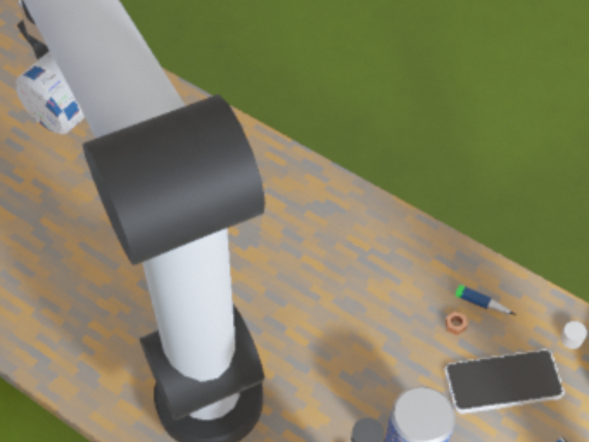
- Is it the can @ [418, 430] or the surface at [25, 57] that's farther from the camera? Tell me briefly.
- The surface at [25, 57] is farther.
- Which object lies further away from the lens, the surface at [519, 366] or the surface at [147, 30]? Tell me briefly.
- The more distant is the surface at [147, 30].
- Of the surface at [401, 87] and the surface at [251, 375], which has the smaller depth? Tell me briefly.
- Looks like the surface at [251, 375].
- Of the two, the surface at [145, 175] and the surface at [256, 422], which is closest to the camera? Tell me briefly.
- The surface at [145, 175] is in front.
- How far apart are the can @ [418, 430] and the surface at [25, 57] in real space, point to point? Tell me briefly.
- Straight line: 89.8 cm.
